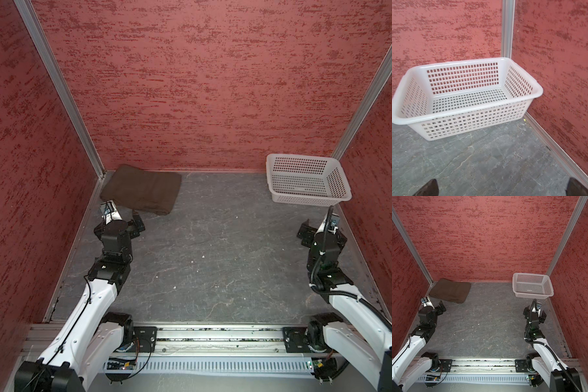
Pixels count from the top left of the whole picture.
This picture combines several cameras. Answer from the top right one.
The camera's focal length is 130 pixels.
[request] Do I correct left or right to get aligned with the white perforated basket at (457, 116)? Answer in JSON.
[reply] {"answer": "left"}
[request] Tell me how far into the scene the white perforated basket at (457, 116) sits, measured from the camera. Measure in millimetres. No need to be exact. Answer in JSON.
[reply] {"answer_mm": 289}
